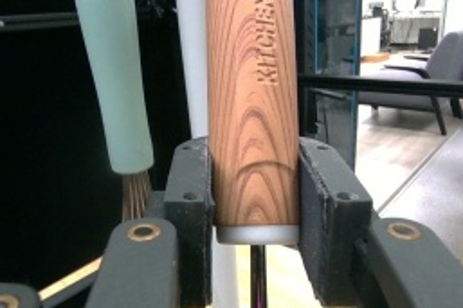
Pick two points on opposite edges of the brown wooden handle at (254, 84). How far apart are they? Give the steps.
Real span ≈ 2.2 cm
Endpoints: (210, 85), (294, 84)
Span in the image = sqrt((294 - 210)^2 + (85 - 84)^2) = 84 px
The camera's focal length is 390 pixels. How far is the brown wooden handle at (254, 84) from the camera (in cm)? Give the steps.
Depth = focal length * real span / span in the image = 390 * 2.2 / 84 = 10.2 cm
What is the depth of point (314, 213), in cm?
8.3
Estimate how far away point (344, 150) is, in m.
2.157
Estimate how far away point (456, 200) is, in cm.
202.7
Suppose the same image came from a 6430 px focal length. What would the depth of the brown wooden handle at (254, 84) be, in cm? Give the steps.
Depth = focal length * real span / span in the image = 6430 * 2.2 / 84 = 168.4 cm
